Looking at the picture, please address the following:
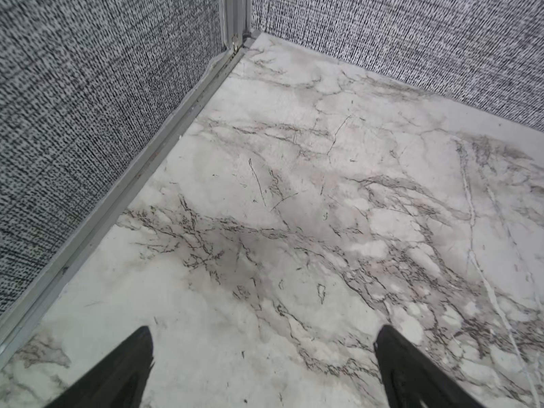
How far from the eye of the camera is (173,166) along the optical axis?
0.838ft

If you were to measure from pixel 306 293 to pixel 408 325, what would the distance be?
0.311 feet

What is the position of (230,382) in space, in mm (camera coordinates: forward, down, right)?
(175, 131, -33)

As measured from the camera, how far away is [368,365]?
0.192 meters

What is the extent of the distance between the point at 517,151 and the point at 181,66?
19.55 inches

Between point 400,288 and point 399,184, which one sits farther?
point 399,184

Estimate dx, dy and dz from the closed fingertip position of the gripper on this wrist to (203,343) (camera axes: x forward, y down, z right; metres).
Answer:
(0.091, 0.055, -0.052)

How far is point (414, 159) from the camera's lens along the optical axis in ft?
0.997

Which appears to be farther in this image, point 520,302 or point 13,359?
point 520,302

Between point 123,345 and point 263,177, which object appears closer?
point 123,345

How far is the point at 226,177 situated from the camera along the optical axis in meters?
0.257

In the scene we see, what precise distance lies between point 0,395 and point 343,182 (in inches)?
13.42

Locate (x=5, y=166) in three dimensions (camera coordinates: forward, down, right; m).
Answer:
(0.181, -0.029, -0.222)

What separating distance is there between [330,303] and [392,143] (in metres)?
0.217

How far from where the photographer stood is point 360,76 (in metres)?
0.369

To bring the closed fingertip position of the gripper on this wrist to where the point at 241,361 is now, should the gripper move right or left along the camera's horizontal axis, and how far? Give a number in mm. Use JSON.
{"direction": "left", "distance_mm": 20}

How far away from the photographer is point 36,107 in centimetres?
18.9

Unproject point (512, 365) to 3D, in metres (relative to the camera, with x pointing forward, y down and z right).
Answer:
(0.206, 0.134, 0.212)

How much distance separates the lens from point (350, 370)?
0.189 m

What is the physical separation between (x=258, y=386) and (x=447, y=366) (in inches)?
6.43

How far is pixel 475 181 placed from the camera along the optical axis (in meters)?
0.299

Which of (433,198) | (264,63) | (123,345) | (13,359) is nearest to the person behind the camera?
(123,345)

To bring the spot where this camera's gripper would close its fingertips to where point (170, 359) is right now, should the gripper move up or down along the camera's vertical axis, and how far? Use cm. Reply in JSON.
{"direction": "down", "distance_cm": 6.3}

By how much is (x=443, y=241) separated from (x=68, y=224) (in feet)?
1.376

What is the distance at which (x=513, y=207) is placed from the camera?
0.944 feet

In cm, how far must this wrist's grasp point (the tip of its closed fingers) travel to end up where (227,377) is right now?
11.6

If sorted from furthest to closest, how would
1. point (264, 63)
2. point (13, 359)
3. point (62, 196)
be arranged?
point (264, 63)
point (62, 196)
point (13, 359)
